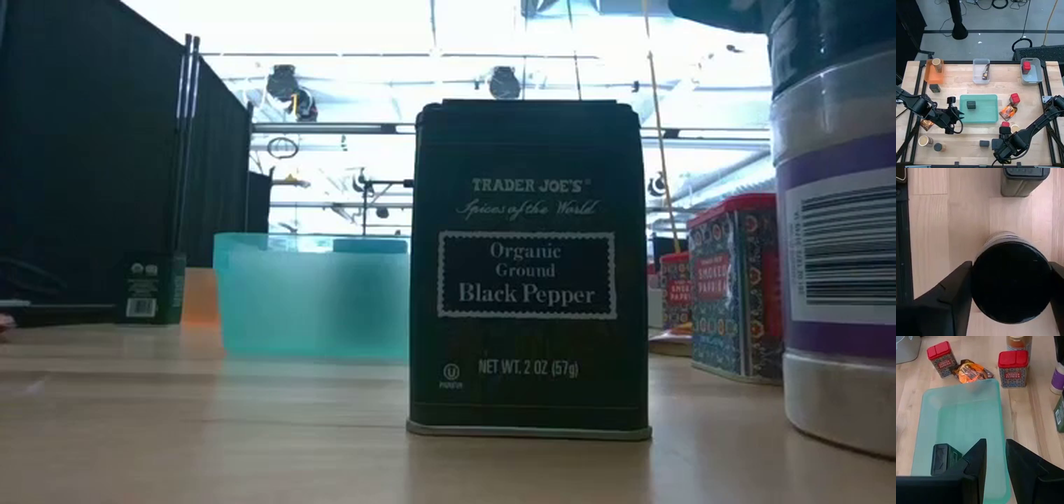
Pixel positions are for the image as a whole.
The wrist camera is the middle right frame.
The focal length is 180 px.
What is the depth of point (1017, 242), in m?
0.090
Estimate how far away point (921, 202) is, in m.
0.200
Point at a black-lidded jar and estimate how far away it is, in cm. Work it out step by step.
Location: (1010, 282)
Endpoints: (976, 257), (1046, 305)
Span in the image = √((1046 − 976)² + (305 − 257)²) = 85 px
True span ≈ 4.3 cm
Distance from the camera = focal length × true span ÷ span in the image = 180 × 4.3 ÷ 85 = 9.1 cm
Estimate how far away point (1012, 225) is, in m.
0.200
